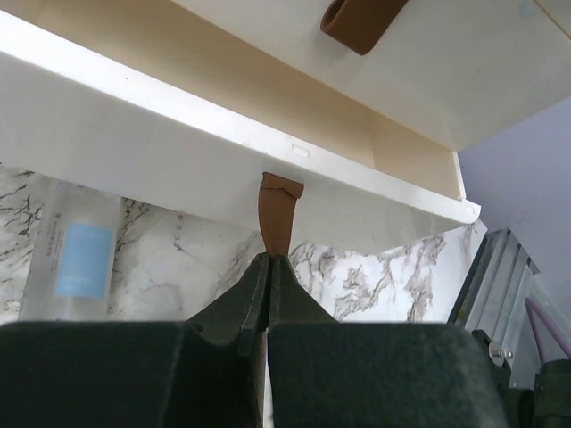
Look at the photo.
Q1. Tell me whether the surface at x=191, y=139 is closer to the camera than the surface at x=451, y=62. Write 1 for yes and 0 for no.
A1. 1

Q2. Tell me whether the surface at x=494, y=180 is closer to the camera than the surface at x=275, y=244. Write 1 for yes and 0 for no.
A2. 0

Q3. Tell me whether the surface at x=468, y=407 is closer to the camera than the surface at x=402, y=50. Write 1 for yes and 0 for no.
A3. 1

